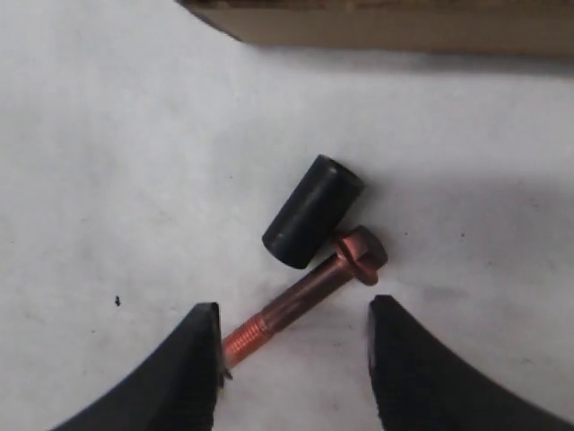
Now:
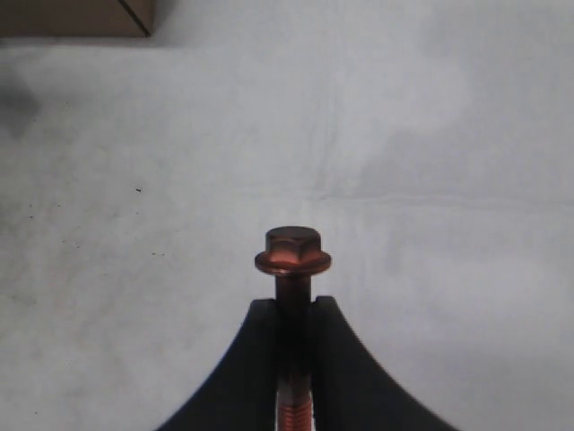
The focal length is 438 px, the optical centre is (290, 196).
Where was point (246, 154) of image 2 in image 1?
out of view
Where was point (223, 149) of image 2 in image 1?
out of view
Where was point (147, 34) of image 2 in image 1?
out of view
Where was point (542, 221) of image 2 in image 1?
out of view
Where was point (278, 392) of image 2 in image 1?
on the gripper
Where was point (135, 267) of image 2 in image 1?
out of view
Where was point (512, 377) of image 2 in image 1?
out of view
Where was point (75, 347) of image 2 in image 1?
out of view
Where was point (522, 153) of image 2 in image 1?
out of view
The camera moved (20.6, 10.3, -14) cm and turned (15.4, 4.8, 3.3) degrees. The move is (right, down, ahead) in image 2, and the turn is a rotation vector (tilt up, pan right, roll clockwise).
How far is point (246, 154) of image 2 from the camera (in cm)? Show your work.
Same point in image 1: out of view, so can't triangulate
Estimated depth ≈ 26.2 cm
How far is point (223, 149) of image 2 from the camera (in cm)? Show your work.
Same point in image 1: out of view, so can't triangulate
Estimated depth ≈ 26.3 cm
